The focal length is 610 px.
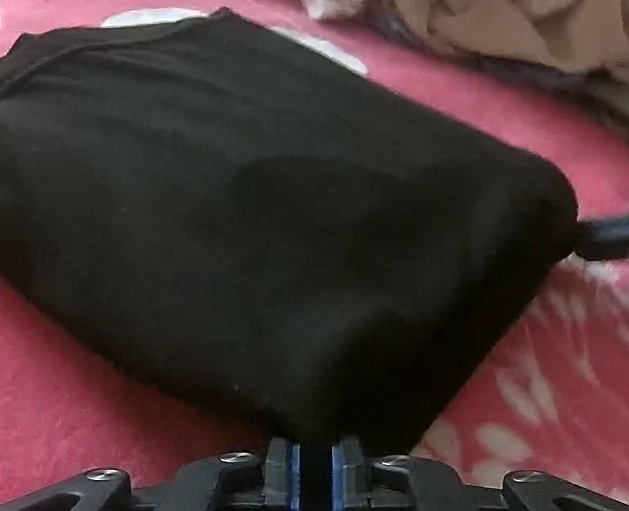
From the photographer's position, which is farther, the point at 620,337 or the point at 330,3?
the point at 330,3

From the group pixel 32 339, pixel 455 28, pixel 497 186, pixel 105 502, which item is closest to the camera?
pixel 105 502

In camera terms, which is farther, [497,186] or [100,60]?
[100,60]

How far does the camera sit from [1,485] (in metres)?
0.134

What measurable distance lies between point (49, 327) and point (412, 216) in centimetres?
12.2

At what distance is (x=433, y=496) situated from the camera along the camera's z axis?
0.288ft

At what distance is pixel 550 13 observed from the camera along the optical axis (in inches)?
18.47

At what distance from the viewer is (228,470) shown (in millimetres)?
98

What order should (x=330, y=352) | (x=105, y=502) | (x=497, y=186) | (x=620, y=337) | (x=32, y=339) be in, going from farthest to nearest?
(x=620, y=337), (x=497, y=186), (x=32, y=339), (x=330, y=352), (x=105, y=502)

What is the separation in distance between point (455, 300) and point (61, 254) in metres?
0.121

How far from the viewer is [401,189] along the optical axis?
8.03 inches

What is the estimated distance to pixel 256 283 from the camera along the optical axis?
162 mm

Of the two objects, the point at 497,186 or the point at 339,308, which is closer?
the point at 339,308

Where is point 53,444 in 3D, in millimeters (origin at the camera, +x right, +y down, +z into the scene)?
(-71, 50, 148)

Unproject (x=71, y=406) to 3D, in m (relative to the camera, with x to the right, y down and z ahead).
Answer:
(-0.069, 0.042, 0.160)

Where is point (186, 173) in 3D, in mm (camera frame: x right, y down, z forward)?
(-41, -26, 190)

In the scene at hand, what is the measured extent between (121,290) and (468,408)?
12.1 centimetres

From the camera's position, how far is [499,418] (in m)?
0.200

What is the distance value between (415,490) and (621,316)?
219 mm

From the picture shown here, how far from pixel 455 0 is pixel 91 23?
0.306 meters

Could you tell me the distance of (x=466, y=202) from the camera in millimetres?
209

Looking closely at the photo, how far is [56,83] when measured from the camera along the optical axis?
24.0 centimetres

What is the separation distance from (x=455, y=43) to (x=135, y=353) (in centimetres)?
44.3
